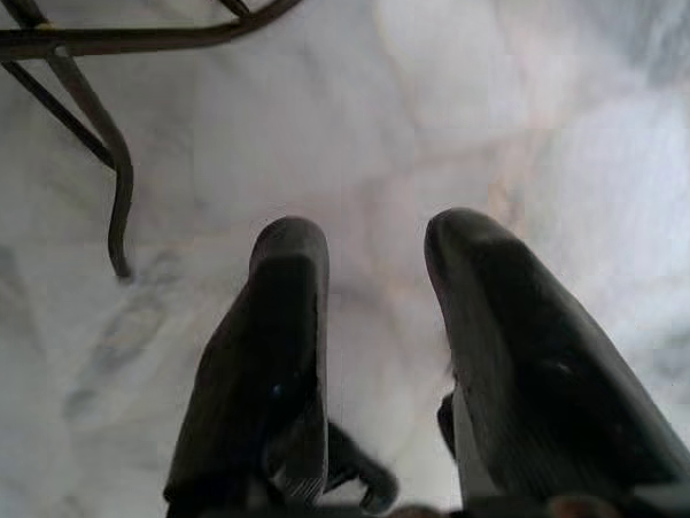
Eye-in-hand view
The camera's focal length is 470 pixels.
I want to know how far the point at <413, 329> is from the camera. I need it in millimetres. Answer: 637
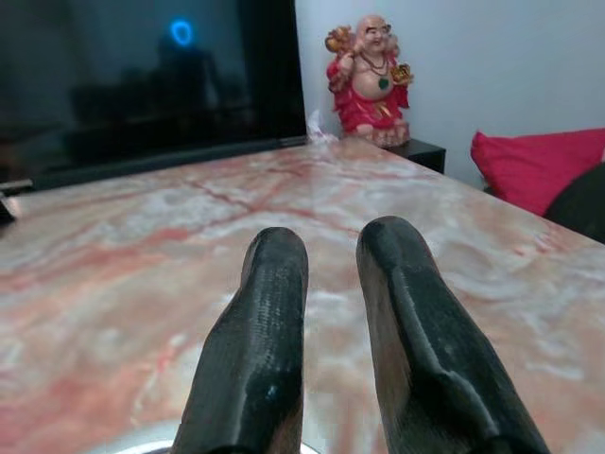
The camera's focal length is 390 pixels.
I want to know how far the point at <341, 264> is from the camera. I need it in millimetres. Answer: 375
